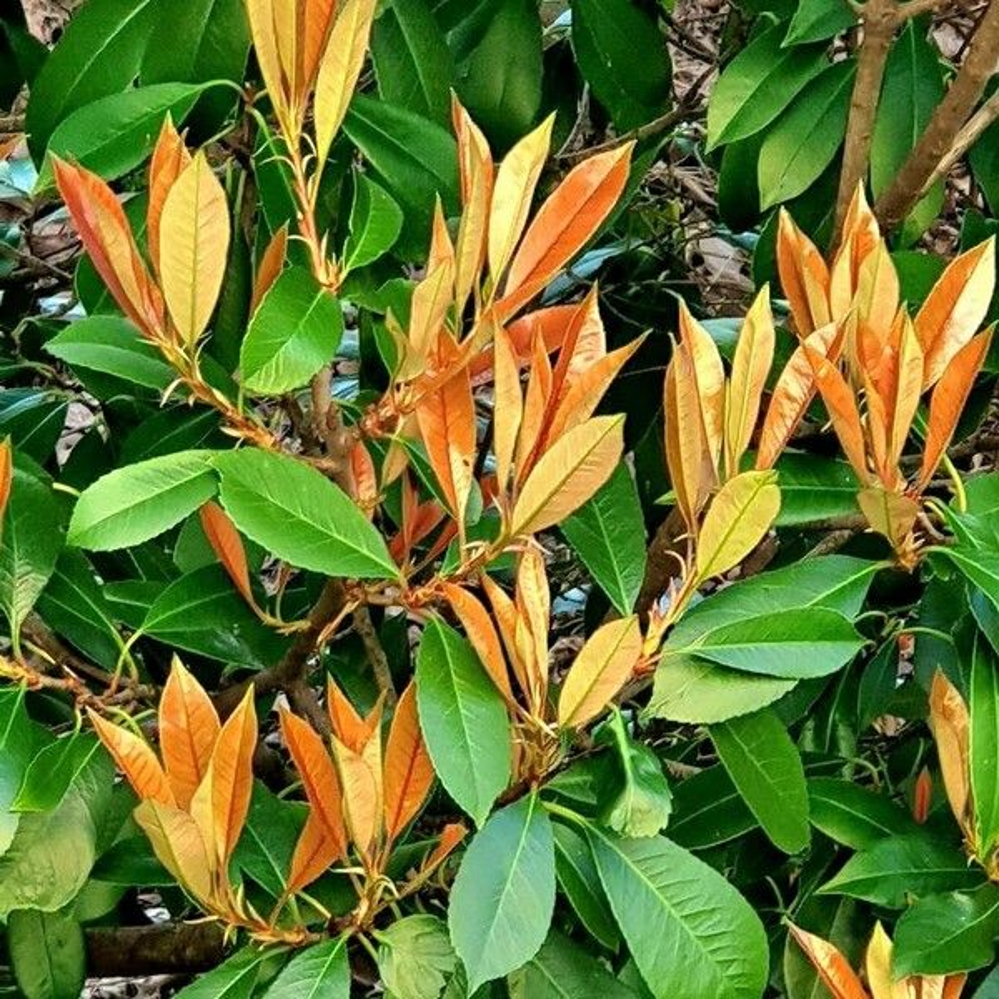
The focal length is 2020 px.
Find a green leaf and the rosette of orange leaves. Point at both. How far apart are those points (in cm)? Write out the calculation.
Green leaf: at (462, 720), depth ~ 88.9 cm
Rosette of orange leaves: at (888, 360), depth ~ 93.4 cm
Gap across the image ~ 25.4 cm
Depth gap = 93.4 - 88.9 = 4.5 cm
Total distance = sqrt(gap across the image**2 + depth gap**2) = sqrt(25.4**2 + 4.5**2) = 25.8 cm
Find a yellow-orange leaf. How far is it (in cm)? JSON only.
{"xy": [472, 202], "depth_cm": 88.5}
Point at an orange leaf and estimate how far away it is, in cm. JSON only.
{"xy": [193, 248], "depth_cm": 87.5}
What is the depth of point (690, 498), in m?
0.925
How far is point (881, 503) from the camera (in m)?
0.944
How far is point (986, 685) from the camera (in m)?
0.966
